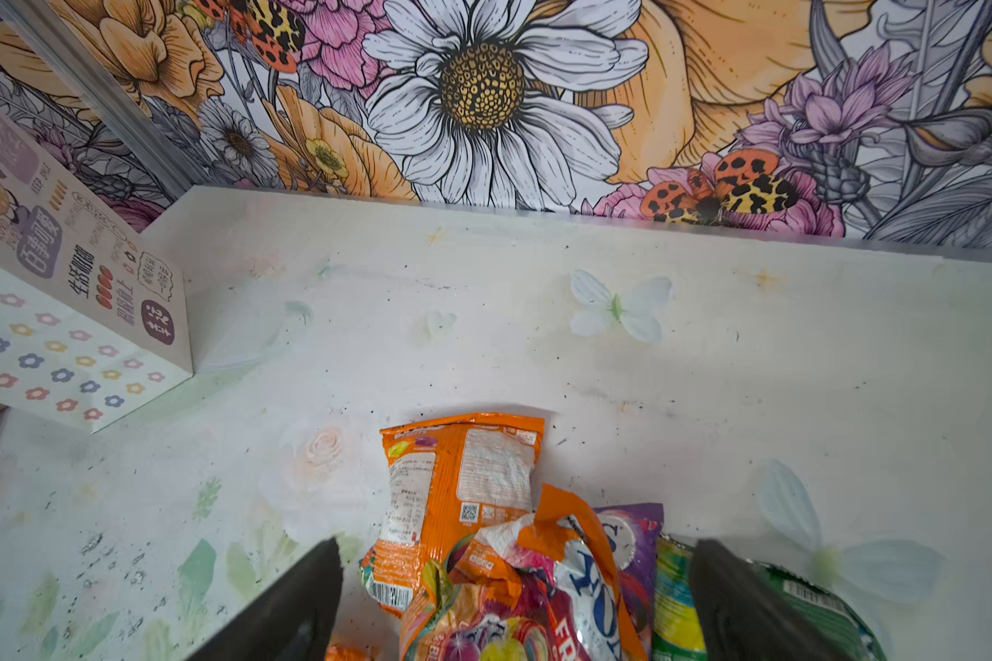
Measuring distance in pixels from the image's bottom edge, which of the orange candy packet at pixel (462, 462) or the green packet at pixel (671, 584) is farther? -> the orange candy packet
Which way would a fan aimed from the green packet at pixel (671, 584) at the orange candy packet at pixel (462, 462) push the air, left or right as seen by the camera? -> left
If the photo is rotated 180 degrees, on which side of the green packet at pixel (671, 584) does the orange candy packet at pixel (462, 462) appear, left or right? -> right
